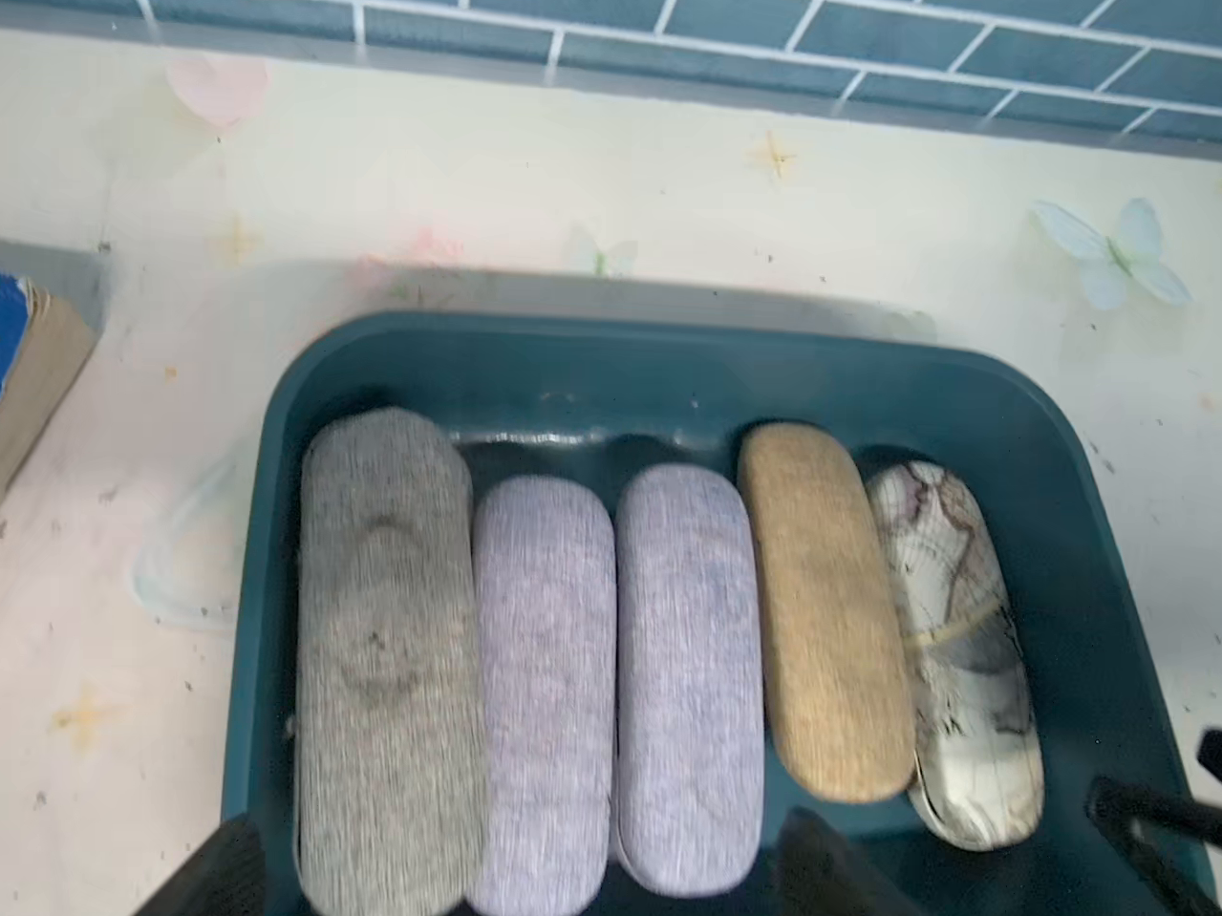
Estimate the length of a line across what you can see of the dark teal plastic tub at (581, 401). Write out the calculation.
Actual size ≈ 34.4 cm
Edges: (236, 651), (1146, 651)
Size in pixels = 1146 − 236 = 910 px
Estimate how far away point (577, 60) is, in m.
0.422
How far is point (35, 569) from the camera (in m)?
0.268
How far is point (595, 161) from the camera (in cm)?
38.0
